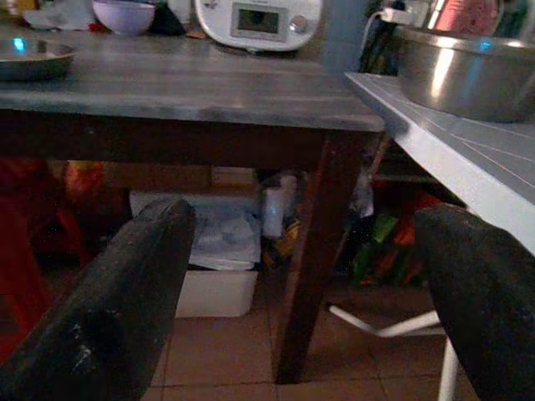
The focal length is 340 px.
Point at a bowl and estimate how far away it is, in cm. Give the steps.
Pixel: (129, 18)
Edge pixels: (96, 14), (152, 21)
Span in pixels = sqrt((152 - 96)**2 + (21 - 14)**2) = 56 px
Physical span ~ 12.5 cm
Distance = focal length * physical span / span in pixels = 340 * 12.5 / 56 = 75.9 cm
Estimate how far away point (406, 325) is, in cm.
75.1
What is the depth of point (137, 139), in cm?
44.6
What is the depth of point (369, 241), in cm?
103.1
